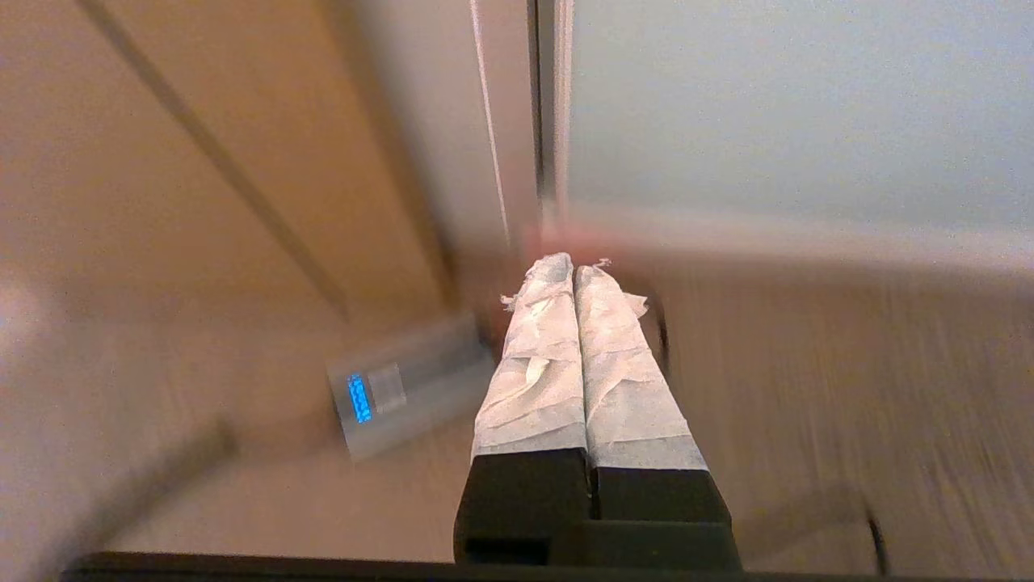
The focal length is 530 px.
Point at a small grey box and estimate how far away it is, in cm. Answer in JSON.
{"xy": [408, 388], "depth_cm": 68.1}
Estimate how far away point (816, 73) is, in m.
0.50
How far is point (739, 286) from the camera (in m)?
0.78
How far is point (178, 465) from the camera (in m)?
0.71
